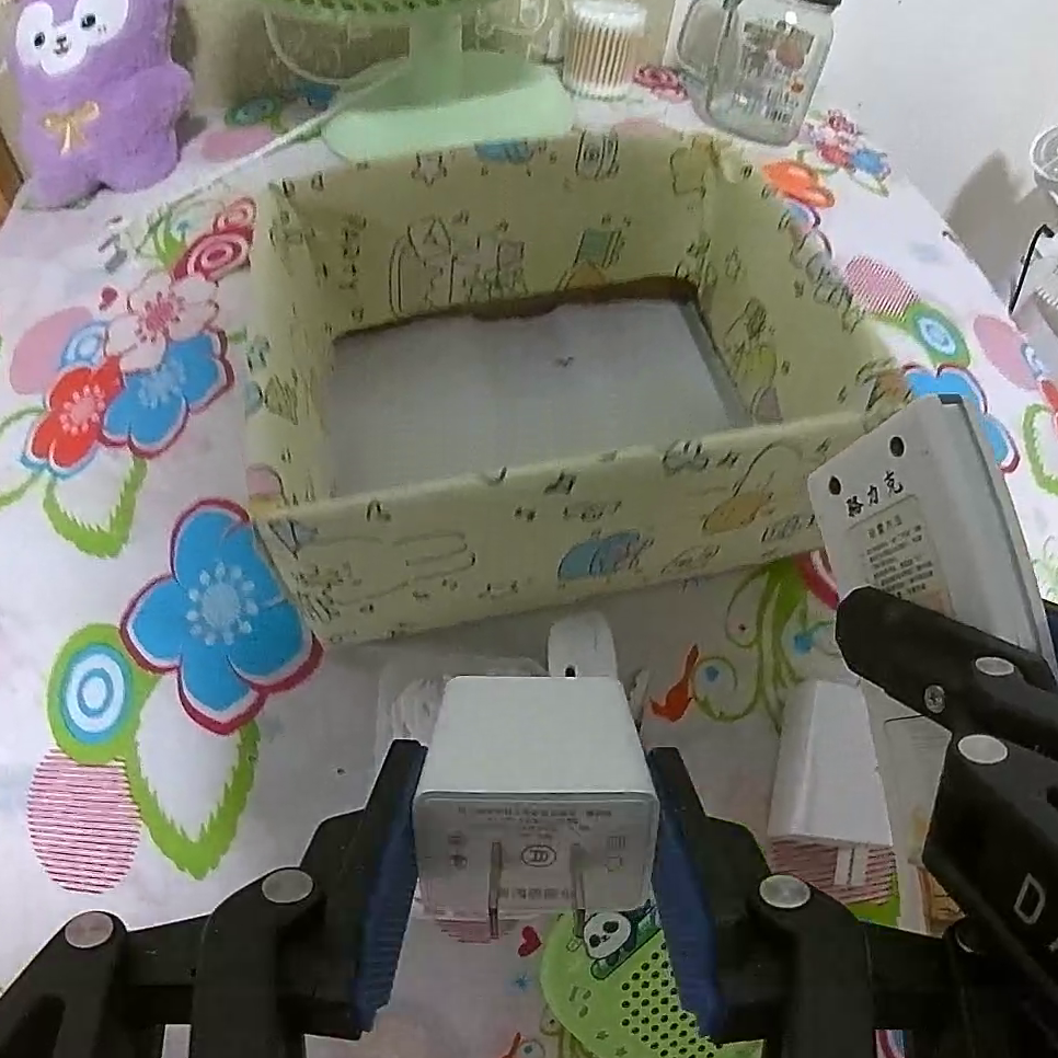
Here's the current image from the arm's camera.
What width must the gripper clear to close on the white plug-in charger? 3.8cm
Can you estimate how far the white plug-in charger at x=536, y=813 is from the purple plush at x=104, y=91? 48.1cm
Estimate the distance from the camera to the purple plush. 27.8cm
